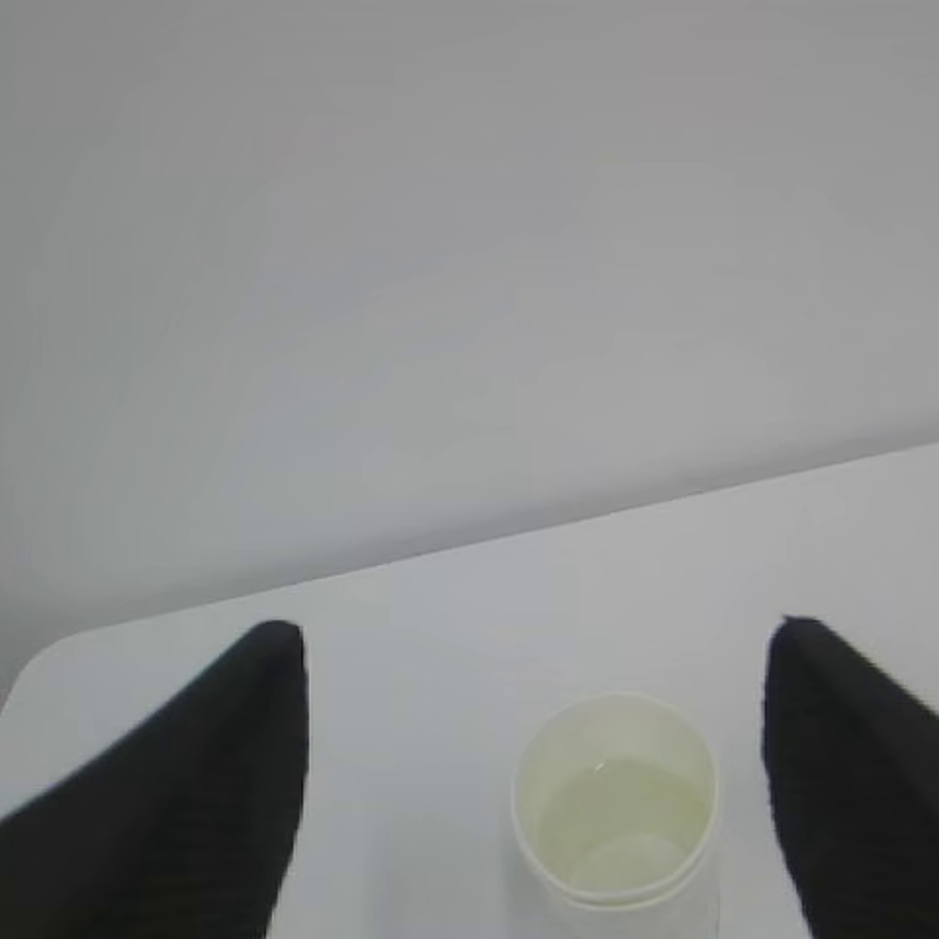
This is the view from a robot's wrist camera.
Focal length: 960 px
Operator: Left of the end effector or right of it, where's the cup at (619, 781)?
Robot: right
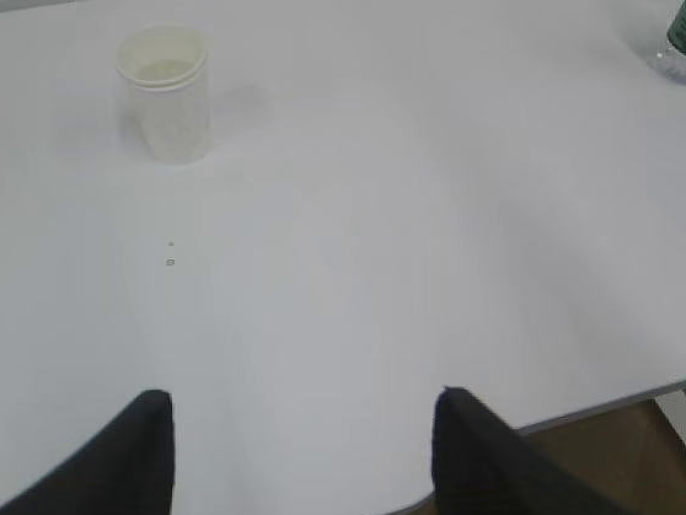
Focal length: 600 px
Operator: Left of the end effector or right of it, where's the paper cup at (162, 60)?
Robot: left
